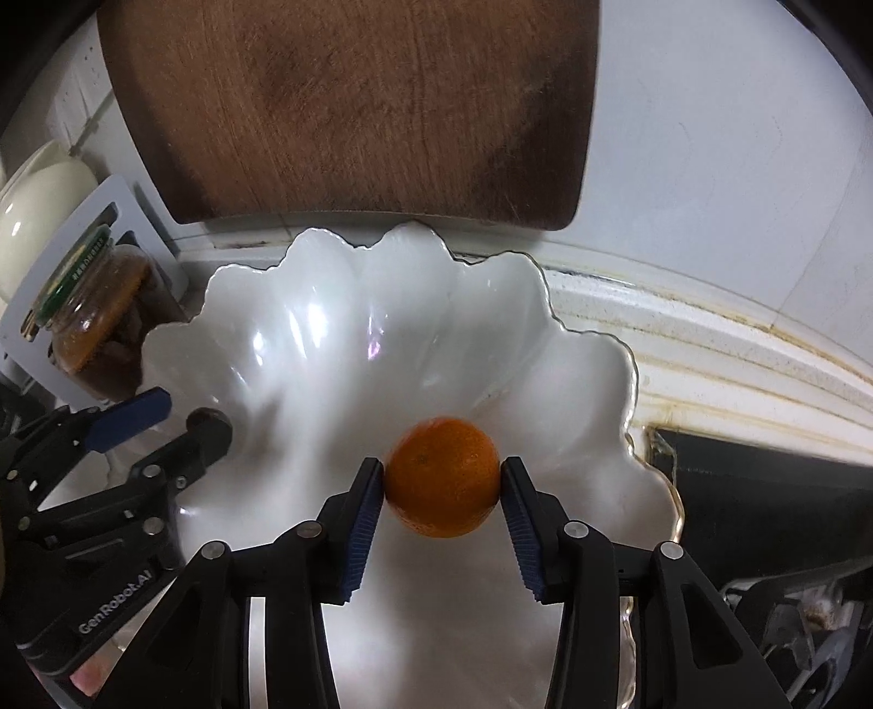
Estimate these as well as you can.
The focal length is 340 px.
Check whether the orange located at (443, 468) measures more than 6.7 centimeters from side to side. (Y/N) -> N
